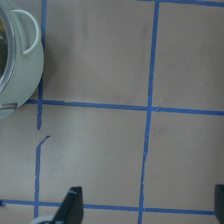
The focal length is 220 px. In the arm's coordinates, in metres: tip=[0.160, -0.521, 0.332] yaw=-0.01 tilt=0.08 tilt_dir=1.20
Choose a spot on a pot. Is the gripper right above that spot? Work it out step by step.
Pot: at (14, 77)
Spot straight below the gripper: (133, 134)
Error right in the image: about -0.198 m
Error up in the image: about 0.115 m
Image right, in the arm's axes = (cos(yaw), sin(yaw)) = (cos(-0.01), sin(-0.01)) = (1.000, -0.010)
Image up, in the arm's axes = (-sin(yaw), cos(yaw)) = (0.010, 1.000)
Move = error right * image right + error up * image up = -0.198 * (1.000, -0.010) + 0.115 * (0.010, 1.000) = (-0.197, 0.117) m
New position = tip + move = (0.160, -0.521) + (-0.197, 0.117) = (-0.037, -0.404) m
Distance to move = sqrt((-0.197)^2 + 0.117^2) = 0.229 m
Lined up (within 0.02 m)? 0.229 >= 0.02, so no
